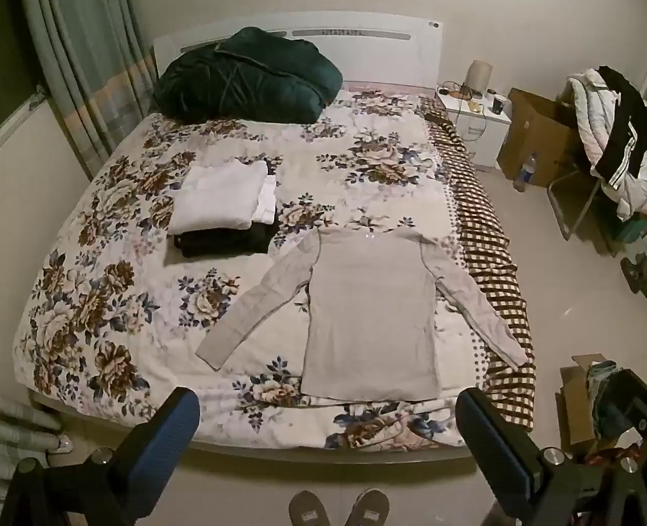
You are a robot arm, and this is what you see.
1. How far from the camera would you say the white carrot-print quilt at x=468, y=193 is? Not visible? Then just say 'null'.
null
2. Give the pixel coordinates of the floral quilt. Not visible? Then just say 'null'.
x=119, y=277
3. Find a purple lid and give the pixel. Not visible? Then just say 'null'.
null
4. Camera distance of the point at x=206, y=395?
727 mm
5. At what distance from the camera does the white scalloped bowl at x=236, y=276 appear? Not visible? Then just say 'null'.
null
